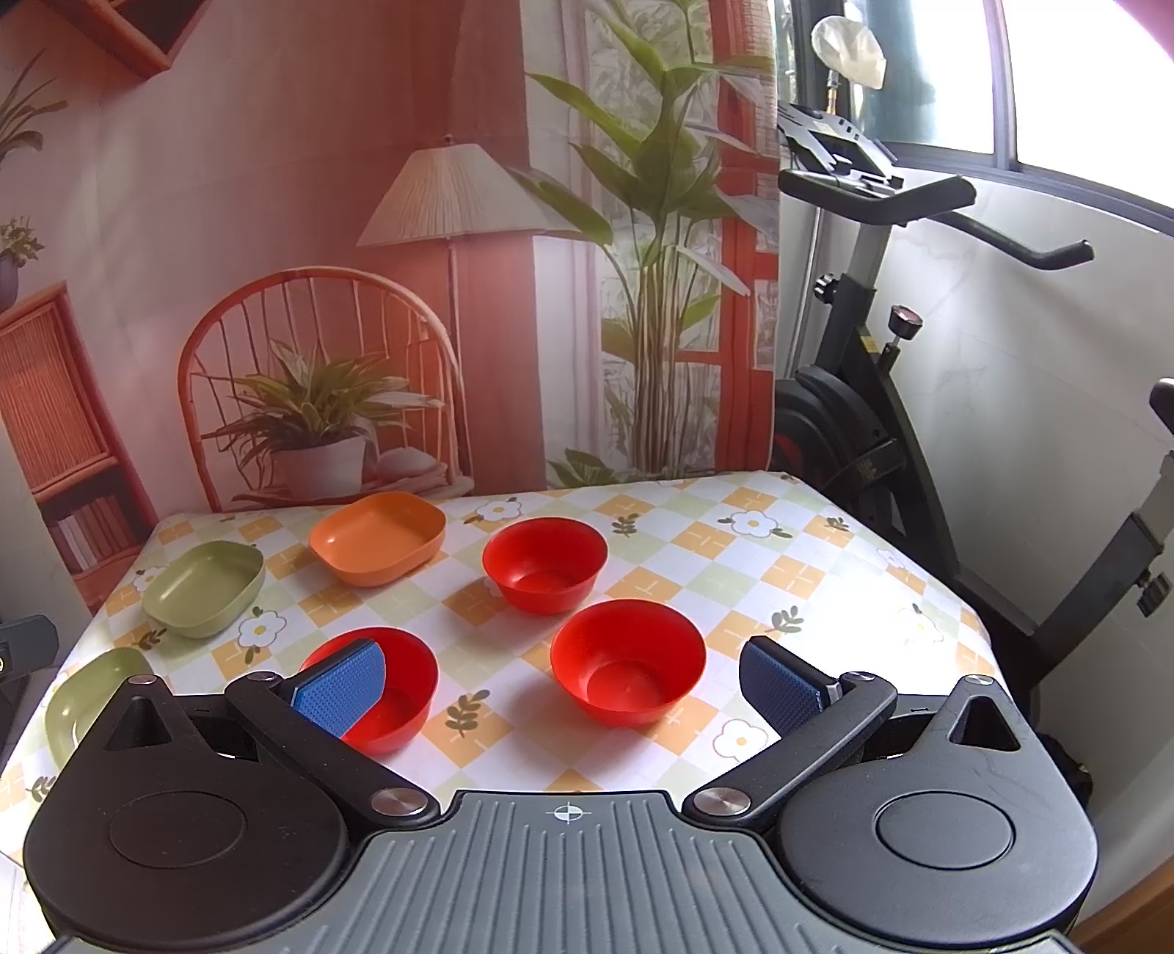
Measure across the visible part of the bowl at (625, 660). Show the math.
True size ≈ 10.9 cm
Edges: (582, 610), (675, 704)
Size in pixels = √((675 − 582)² + (704 − 610)²) = 132 px
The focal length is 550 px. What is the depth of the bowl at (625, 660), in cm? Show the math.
Depth = focal length × true size ÷ size in pixels = 550 × 10.9 ÷ 132 = 45.4 cm
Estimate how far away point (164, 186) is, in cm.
46.5
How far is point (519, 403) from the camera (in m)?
0.792
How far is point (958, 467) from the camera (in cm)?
89.3
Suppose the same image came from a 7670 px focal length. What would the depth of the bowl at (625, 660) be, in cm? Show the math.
Depth = focal length × true size ÷ size in pixels = 7670 × 10.9 ÷ 132 = 633.4 cm
